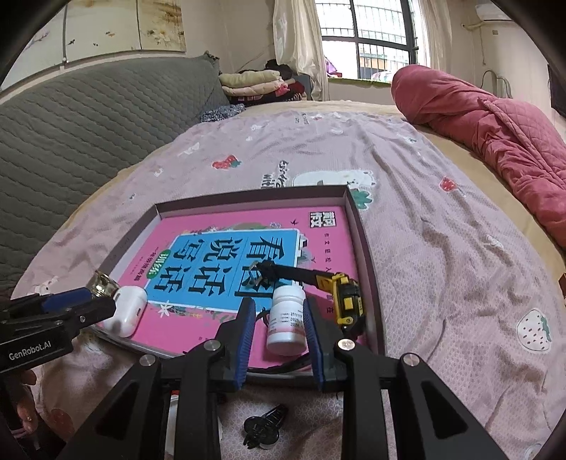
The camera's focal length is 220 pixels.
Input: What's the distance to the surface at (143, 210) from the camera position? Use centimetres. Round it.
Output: 36
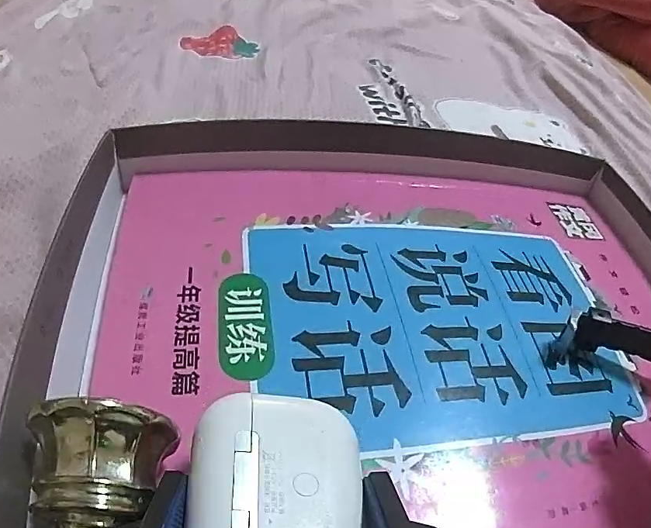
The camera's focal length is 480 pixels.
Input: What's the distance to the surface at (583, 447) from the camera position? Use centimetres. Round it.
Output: 15
